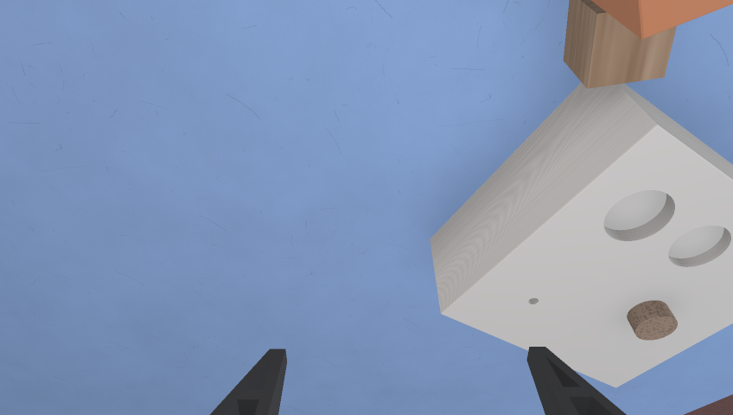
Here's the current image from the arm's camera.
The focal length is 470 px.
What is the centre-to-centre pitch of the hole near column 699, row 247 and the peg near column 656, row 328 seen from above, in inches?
2.0 inches

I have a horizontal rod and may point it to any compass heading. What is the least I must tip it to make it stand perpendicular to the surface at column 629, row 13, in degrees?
0°

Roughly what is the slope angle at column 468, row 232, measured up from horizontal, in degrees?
90°

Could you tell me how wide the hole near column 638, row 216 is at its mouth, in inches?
1.2 inches

